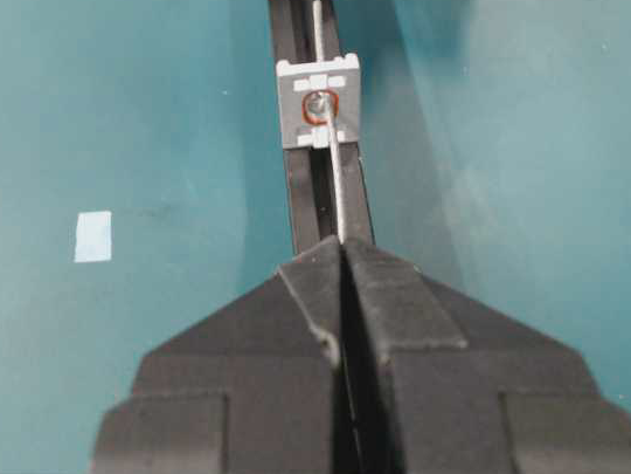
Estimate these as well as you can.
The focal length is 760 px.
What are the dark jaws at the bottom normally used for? They are used for gripping and holding objects.
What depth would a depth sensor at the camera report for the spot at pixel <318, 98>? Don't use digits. Eighteen centimetres
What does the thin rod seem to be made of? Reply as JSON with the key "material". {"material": "metal"}
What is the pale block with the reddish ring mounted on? The pale block is on a dark grooved rail.
